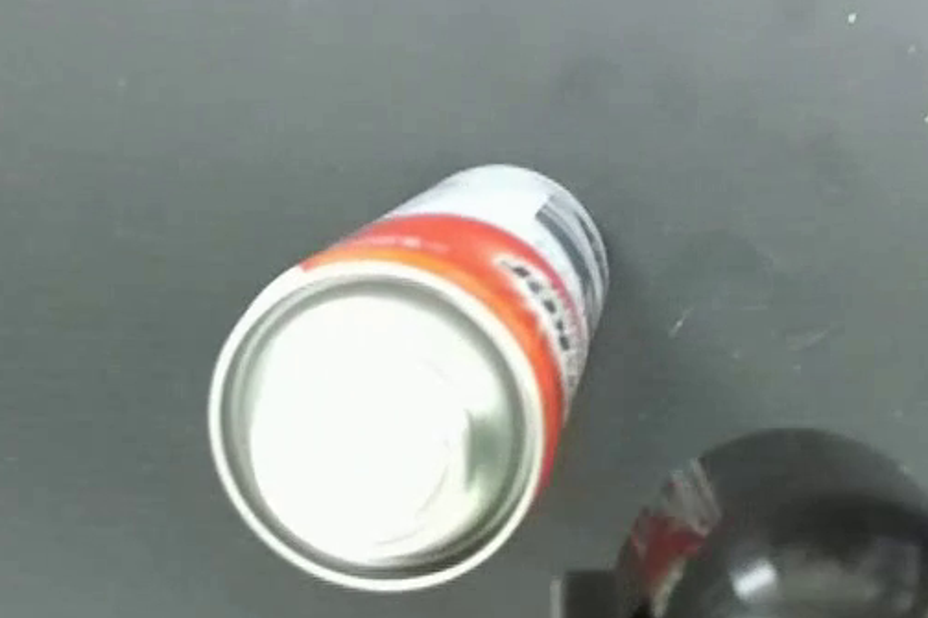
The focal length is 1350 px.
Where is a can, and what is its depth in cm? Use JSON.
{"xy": [414, 375], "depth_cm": 18.7}
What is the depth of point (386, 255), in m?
0.191
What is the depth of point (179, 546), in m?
0.373
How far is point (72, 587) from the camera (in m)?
0.380
